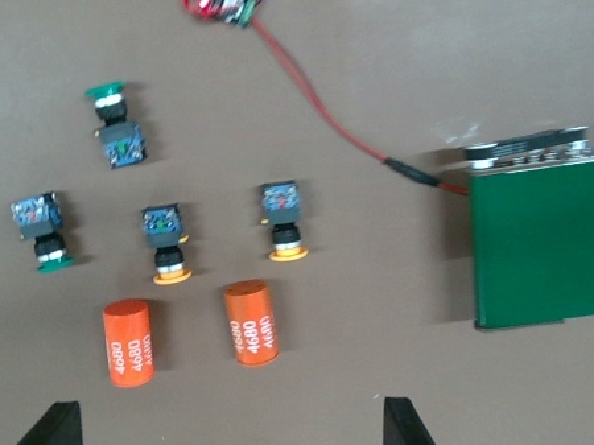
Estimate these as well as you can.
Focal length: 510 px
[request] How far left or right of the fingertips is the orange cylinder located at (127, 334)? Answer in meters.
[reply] Left: 0.133 m
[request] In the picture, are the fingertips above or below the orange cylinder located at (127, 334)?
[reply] Below
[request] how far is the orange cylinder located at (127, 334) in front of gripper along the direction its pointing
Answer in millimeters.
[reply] 348 mm
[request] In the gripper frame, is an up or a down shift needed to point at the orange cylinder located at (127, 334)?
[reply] Down
